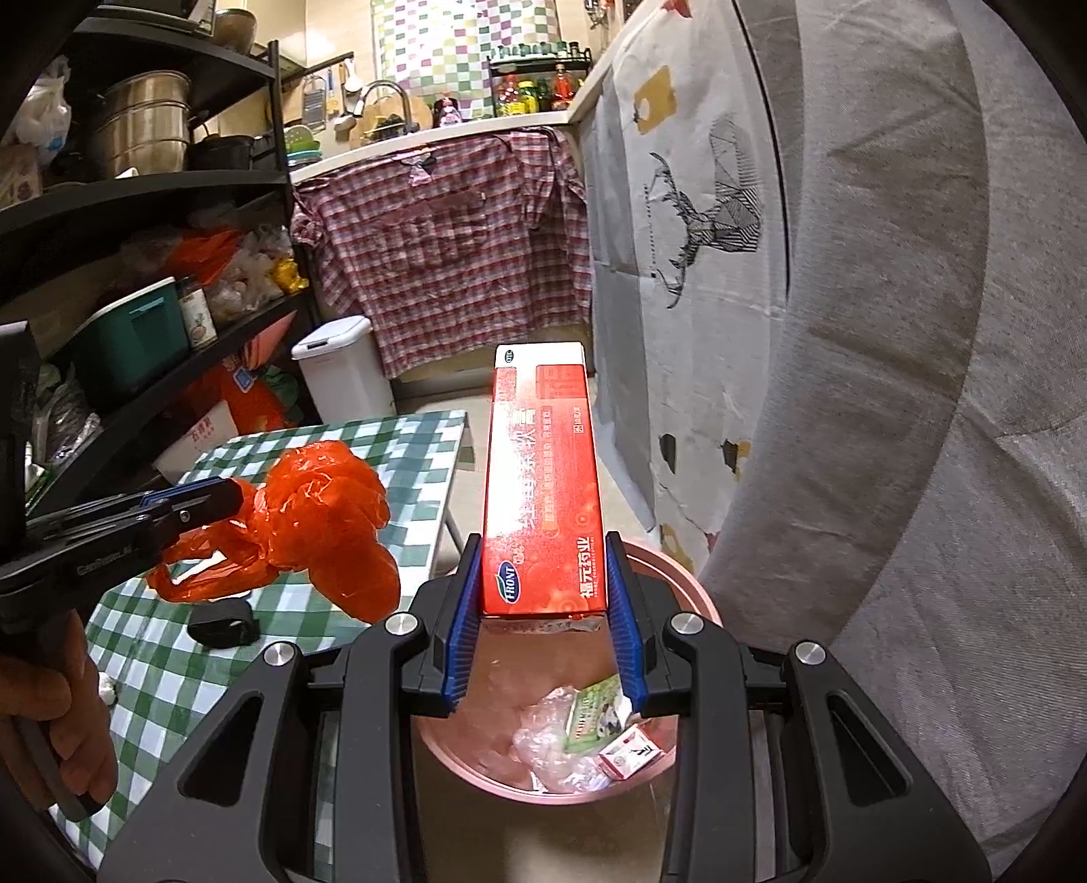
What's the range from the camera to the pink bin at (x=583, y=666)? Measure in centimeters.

47.2cm, roughly.

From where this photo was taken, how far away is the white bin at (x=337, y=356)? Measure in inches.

Depth: 36.8in.

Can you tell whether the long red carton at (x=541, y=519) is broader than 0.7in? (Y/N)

Y.

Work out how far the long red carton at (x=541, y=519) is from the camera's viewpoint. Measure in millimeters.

Somewhere near 115mm.

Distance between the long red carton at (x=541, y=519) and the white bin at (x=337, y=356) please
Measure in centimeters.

Roughly 99.4cm.

